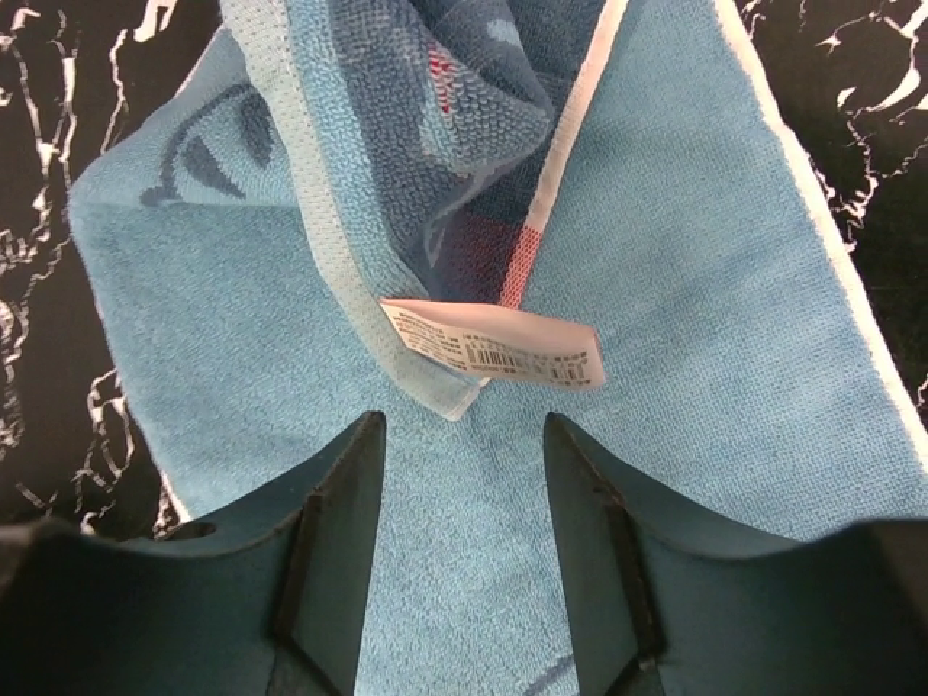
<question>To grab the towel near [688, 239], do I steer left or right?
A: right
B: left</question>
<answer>A</answer>
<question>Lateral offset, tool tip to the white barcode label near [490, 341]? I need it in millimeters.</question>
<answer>Right 6 millimetres.</answer>
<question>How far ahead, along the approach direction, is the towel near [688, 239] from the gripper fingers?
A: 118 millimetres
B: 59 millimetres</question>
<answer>B</answer>
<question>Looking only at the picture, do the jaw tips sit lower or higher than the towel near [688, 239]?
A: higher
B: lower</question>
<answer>B</answer>
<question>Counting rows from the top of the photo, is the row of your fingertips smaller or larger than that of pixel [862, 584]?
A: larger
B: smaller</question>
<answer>B</answer>
